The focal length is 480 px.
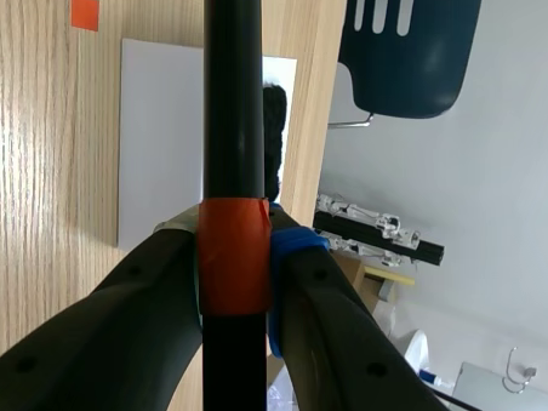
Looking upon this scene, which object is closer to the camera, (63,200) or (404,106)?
(63,200)

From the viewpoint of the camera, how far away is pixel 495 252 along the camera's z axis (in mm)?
1937

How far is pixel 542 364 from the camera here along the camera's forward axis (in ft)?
7.519

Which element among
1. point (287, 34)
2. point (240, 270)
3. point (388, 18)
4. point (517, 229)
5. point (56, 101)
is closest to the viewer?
point (240, 270)

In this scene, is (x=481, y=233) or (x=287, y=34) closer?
(x=287, y=34)

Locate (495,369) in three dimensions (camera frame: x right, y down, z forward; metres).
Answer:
(1.125, 0.832, 2.365)

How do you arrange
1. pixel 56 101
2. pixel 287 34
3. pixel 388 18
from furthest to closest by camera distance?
pixel 388 18 → pixel 287 34 → pixel 56 101

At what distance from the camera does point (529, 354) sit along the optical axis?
7.593 feet

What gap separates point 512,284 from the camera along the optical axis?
6.685 ft

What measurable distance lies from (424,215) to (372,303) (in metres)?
0.700

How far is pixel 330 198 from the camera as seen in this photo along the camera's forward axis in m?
2.011

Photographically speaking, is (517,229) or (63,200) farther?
(517,229)

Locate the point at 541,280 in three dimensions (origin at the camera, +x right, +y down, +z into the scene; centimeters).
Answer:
(110.7, 31.1, 192.1)

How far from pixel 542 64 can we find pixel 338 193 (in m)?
0.977

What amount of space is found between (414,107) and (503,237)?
1.095 m

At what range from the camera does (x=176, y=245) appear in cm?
10.2

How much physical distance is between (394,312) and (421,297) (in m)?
0.181

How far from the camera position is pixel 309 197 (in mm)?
658

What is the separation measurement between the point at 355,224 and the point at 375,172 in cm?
22.7

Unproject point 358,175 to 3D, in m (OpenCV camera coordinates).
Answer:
(0.352, -0.126, 1.971)

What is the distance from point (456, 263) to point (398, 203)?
421 millimetres

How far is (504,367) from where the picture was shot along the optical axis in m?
2.349

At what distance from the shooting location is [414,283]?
2.421m
